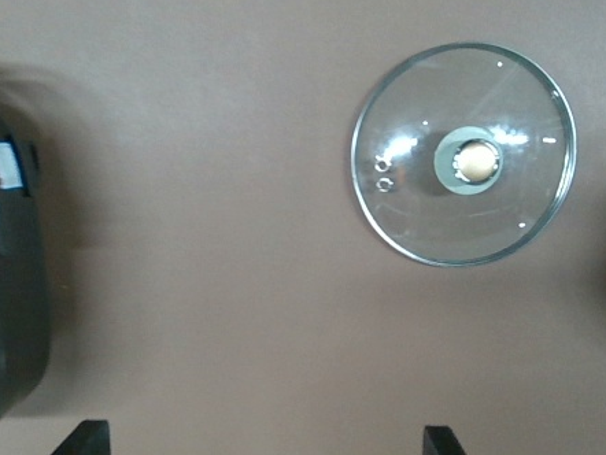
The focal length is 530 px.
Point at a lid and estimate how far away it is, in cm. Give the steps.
Pixel: (465, 144)
Opposite edges: (351, 154), (575, 154)
Size in the image = 575 - 351 = 224 px
Actual size ≈ 24.3 cm
Distance = focal length · actual size / size in the image = 530 · 24.3 / 224 = 57.5 cm
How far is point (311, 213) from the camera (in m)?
0.597
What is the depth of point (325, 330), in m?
0.625
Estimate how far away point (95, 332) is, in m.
0.633
